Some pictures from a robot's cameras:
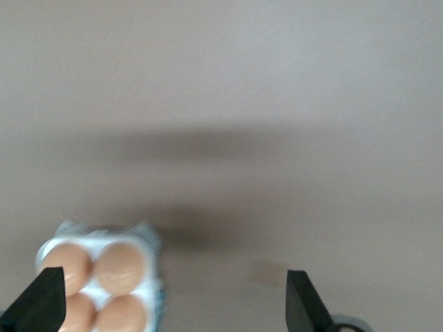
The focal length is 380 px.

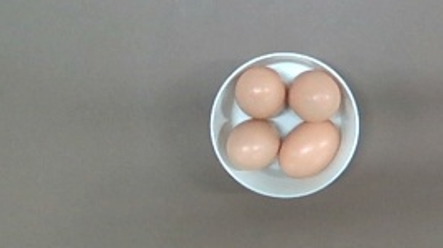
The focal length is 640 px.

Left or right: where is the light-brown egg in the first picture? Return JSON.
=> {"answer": "left"}
